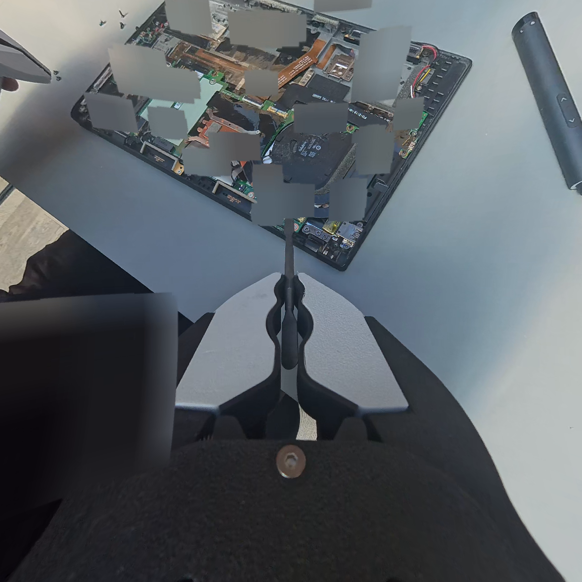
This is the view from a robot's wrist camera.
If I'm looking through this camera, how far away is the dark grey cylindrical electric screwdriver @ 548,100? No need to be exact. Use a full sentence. Seen from the camera, the dark grey cylindrical electric screwdriver @ 548,100 lies at a depth of 19 cm.
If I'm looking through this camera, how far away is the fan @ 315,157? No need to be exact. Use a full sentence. Seen from the camera, the fan @ 315,157 lies at a depth of 20 cm.
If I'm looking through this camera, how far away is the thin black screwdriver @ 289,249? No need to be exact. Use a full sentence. Seen from the camera, the thin black screwdriver @ 289,249 lies at a depth of 14 cm.
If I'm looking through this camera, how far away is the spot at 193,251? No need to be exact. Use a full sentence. Seen from the camera, the spot at 193,251 lies at a depth of 22 cm.
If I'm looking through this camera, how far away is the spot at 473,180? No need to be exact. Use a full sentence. Seen from the camera, the spot at 473,180 lies at a depth of 19 cm.
